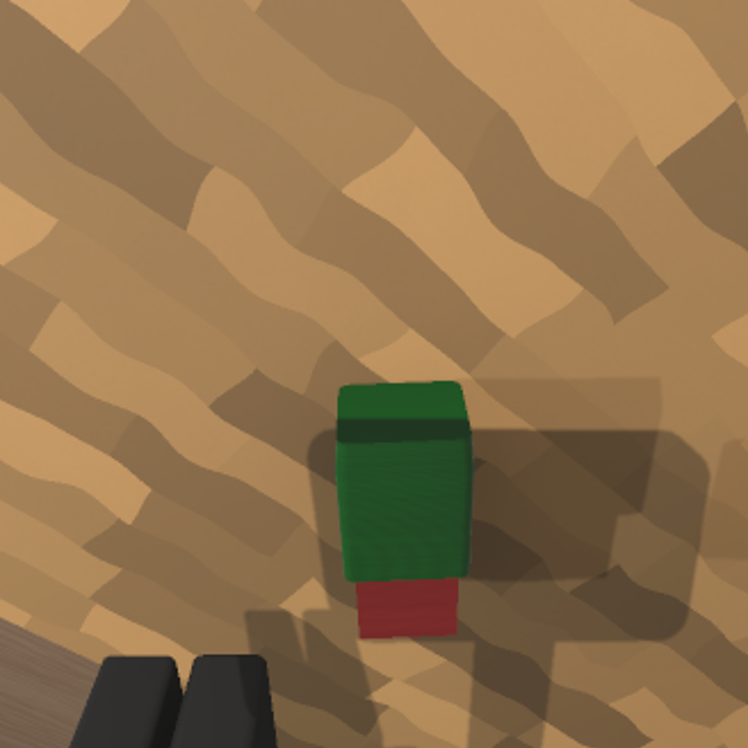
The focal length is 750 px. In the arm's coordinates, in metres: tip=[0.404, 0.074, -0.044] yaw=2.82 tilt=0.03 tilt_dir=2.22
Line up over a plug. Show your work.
Plug: pixel (404, 505)
Where the gripper would land: (244, 489)
Gap right in the picture ≈ 0.029 m
Gap up in the picture ≈ 0.011 m, after correcting for the viewing angle (in raw pixels, the point is below the landing spot)
Picture right, in the arm's axes = (cos(yaw), sin(yaw)) = (cos(2.82), sin(2.82)) = (-0.949, 0.316)
Picture up, in the arm's axes = (-sin(yaw), cos(yaw)) = (-0.316, -0.949)
Move = gap right × picture right + gap up × picture up = 0.029 × (-0.949, 0.316) + 0.011 × (-0.316, -0.949) = (-0.031, -0.001) m
New position = tip + move = (0.404, 0.074) + (-0.031, -0.001) = (0.373, 0.073) m
Length of the move = √((-0.031)² + (-0.001)²) = 0.031 m
Lined up before the move (within 0.02 m)? 0.031 ≥ 0.02, so no
